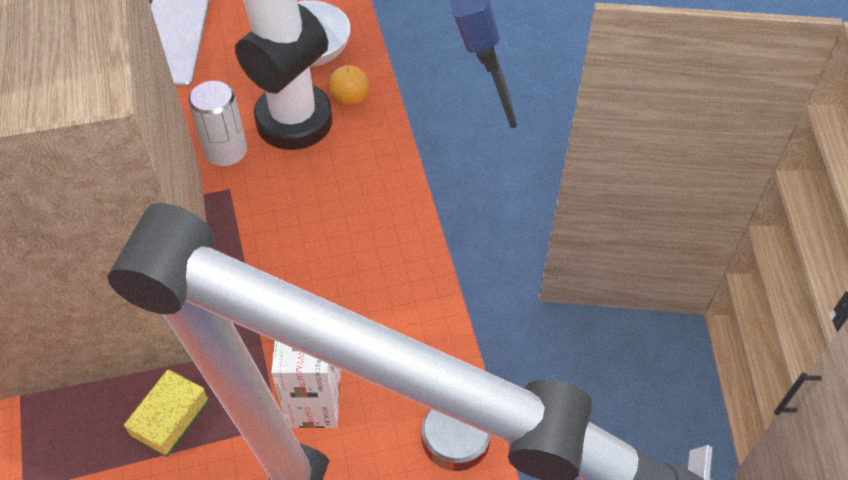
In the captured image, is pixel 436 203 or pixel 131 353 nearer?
pixel 131 353

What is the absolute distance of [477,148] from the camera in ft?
7.791

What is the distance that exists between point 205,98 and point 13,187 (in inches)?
18.41

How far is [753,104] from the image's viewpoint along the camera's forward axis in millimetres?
1540

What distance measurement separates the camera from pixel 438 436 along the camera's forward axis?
3.618ft

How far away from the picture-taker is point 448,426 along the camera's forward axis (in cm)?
111.0

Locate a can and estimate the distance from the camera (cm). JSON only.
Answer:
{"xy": [453, 442], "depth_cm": 109.8}

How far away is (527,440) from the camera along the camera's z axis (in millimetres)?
670

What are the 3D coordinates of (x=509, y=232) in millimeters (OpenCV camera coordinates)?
(207, -18, 2218)

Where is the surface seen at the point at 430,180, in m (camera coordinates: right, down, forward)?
(0.016, -0.150, 2.312)

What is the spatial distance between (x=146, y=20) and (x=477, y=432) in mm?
624

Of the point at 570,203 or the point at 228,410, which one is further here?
the point at 570,203

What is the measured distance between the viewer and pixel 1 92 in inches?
33.57

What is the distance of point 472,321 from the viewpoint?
2074 millimetres

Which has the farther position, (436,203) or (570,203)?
(436,203)

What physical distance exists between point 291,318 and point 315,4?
1010 mm

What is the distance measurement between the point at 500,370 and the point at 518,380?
0.147ft

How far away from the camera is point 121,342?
3.697 ft
